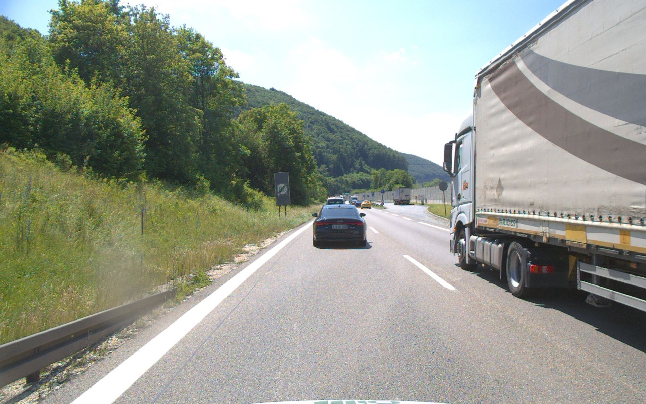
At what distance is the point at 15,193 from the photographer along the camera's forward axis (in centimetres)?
1370

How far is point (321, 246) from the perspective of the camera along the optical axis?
62.5 feet

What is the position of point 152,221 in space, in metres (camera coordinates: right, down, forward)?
(-6.62, 0.81, 20.47)

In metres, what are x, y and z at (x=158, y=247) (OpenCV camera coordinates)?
(-5.23, 1.44, 16.78)

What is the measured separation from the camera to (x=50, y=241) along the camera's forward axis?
39.7ft

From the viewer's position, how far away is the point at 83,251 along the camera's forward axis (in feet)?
42.0

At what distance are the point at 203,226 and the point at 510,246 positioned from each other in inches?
668

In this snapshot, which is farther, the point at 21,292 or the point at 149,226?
the point at 149,226

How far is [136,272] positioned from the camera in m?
10.5

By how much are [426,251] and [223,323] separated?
429 inches

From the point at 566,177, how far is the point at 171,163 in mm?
31252

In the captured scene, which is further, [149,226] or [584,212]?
[149,226]

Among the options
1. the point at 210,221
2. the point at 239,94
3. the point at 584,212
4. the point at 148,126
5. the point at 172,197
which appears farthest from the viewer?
the point at 239,94

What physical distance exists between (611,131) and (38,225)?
38.4 feet

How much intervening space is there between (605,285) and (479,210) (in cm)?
469

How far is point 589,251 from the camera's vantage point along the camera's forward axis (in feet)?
22.1

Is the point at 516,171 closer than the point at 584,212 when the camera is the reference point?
No

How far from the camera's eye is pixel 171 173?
36923 millimetres

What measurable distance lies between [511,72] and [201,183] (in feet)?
103

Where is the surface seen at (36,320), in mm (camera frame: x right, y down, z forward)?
(-3223, 1280, 5994)

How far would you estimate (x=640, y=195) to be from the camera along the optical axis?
220 inches

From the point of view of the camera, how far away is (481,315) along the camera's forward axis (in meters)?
7.44

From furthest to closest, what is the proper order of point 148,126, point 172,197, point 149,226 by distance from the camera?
point 148,126
point 172,197
point 149,226
